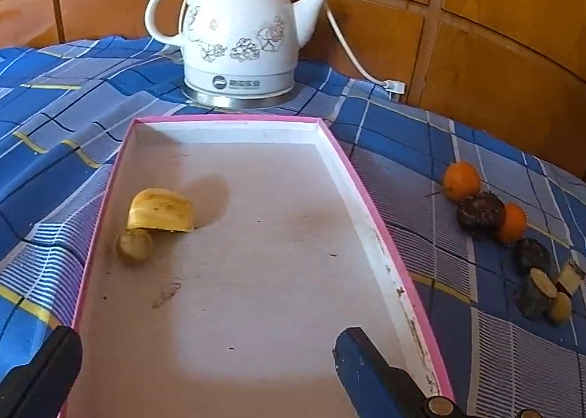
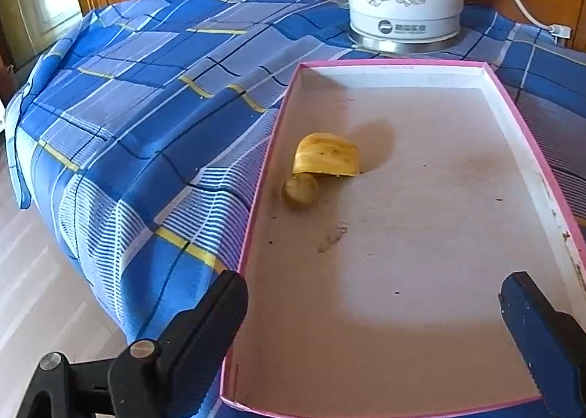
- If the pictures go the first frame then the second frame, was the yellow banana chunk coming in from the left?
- Yes.
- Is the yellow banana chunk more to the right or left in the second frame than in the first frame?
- Right.
